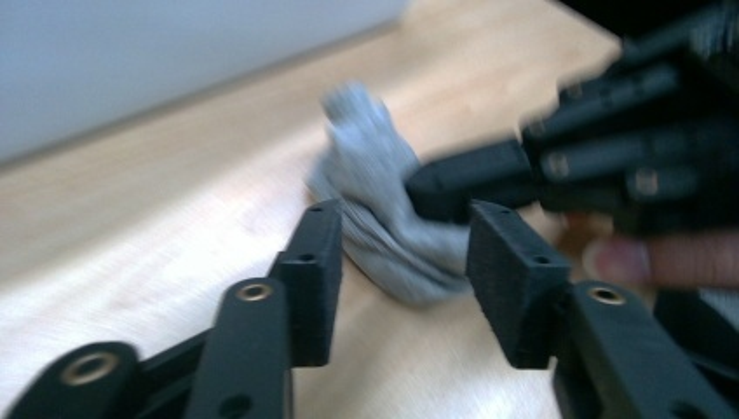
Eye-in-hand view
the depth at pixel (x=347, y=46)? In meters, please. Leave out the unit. 0.232
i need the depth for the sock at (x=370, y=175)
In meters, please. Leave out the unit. 0.124
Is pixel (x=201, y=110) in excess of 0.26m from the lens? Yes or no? No.
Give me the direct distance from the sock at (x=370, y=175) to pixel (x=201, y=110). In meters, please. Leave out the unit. 0.092
